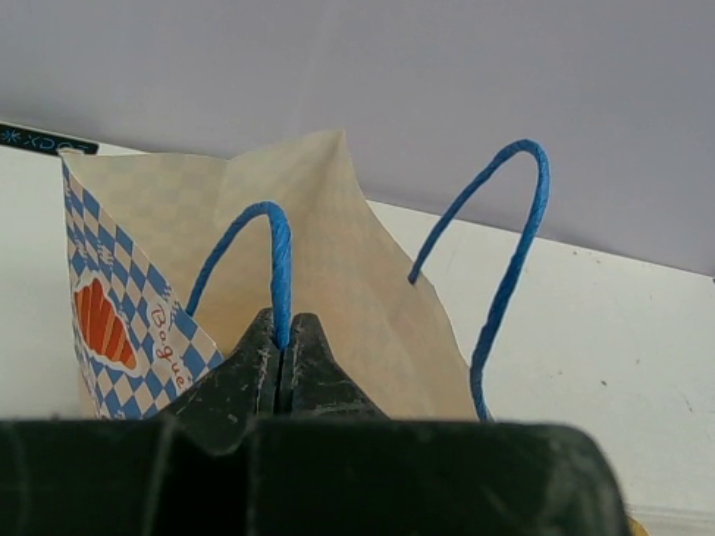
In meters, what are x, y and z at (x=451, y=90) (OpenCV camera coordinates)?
(0.100, -0.191, 0.625)

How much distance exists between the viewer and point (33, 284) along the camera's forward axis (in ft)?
1.645

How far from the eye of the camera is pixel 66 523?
31 millimetres

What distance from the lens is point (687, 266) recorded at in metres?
0.872

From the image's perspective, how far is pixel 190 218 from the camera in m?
0.317

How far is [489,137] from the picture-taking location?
2.212ft

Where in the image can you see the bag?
[338,270]

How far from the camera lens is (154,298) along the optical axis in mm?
213

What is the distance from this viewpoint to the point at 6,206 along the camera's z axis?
54.4cm

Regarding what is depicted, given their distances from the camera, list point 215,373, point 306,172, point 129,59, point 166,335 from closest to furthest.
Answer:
1. point 215,373
2. point 166,335
3. point 306,172
4. point 129,59

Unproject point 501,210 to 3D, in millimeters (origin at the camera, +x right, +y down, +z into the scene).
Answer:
(186, -74, 764)

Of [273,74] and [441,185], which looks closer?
[273,74]

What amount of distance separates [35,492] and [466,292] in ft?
2.193

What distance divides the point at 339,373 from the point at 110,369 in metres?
0.193

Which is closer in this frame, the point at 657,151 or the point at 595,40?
the point at 595,40

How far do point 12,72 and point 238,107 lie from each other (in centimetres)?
23.8

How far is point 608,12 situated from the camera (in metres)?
0.571

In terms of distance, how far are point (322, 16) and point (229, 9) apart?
3.52 inches
